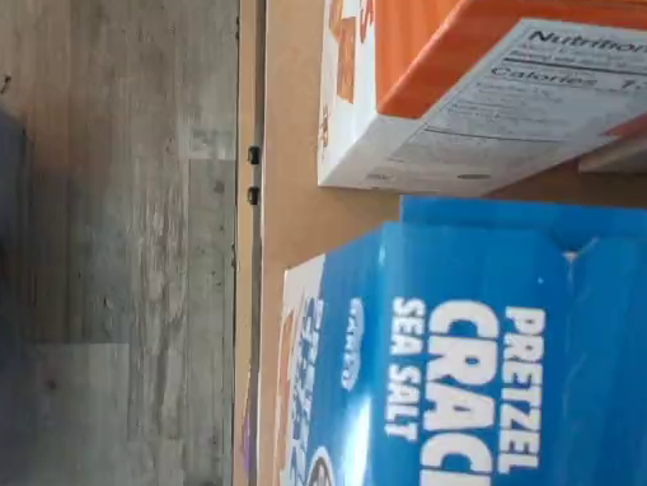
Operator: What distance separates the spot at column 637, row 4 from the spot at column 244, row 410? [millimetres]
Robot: 852 millimetres.
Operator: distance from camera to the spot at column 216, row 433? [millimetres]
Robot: 1009 millimetres.
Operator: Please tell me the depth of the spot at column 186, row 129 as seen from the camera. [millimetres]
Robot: 1037 millimetres.
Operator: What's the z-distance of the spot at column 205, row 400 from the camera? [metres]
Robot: 1.011 metres.
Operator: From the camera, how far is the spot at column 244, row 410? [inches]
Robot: 36.6 inches.
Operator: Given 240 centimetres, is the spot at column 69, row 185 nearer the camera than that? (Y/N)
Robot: Y.
